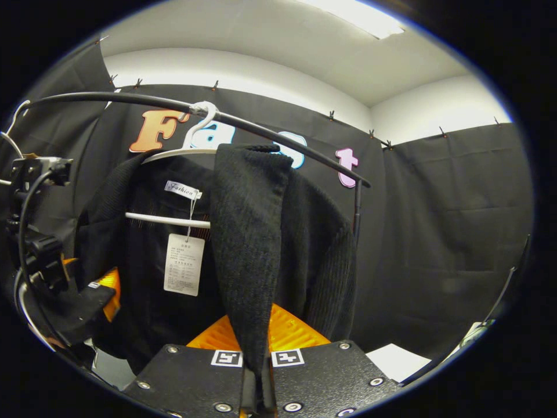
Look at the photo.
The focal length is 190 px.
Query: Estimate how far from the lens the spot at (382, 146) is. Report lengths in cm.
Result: 134.7
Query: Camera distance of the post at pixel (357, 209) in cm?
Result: 48.5
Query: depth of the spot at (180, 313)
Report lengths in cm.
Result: 17.7
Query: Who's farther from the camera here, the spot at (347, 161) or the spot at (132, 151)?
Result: spot at (347, 161)
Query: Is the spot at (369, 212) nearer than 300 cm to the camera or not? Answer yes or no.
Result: yes
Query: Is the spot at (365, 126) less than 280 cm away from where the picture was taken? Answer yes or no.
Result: yes
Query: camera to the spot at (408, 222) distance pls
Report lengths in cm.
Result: 103.6
